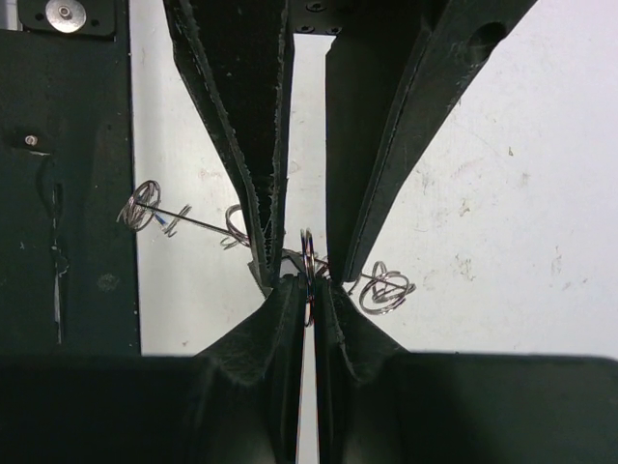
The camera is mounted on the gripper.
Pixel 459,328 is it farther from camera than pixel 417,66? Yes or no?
yes

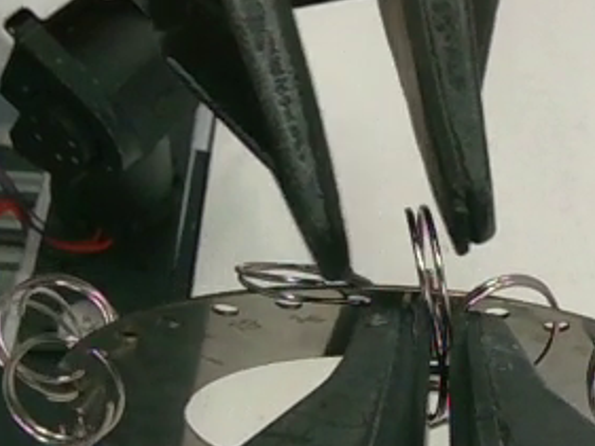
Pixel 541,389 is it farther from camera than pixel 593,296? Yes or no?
no

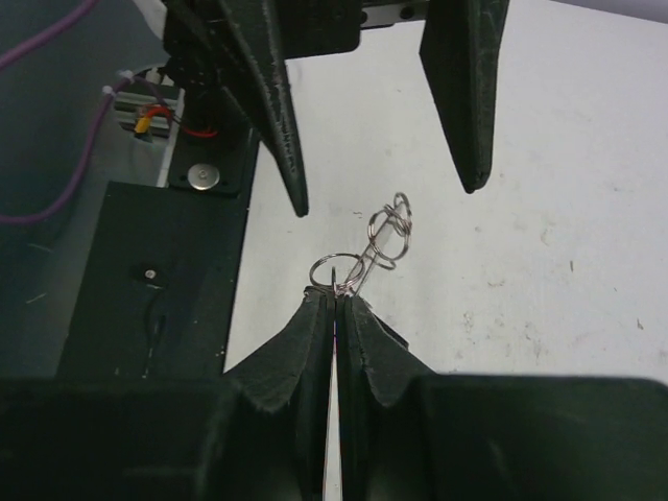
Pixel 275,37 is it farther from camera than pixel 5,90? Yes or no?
no

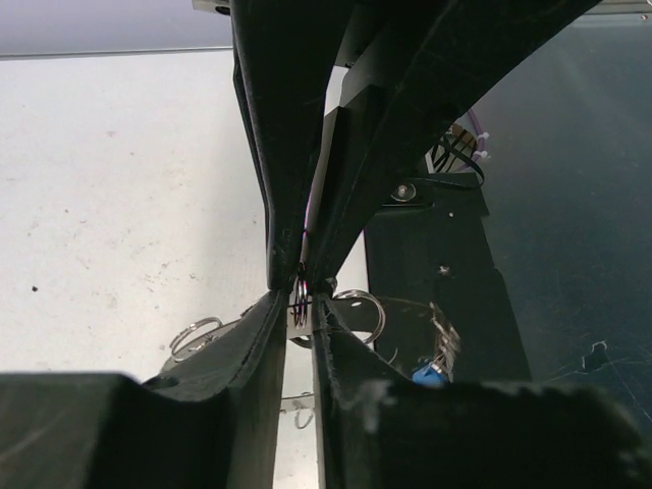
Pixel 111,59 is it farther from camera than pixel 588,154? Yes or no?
yes

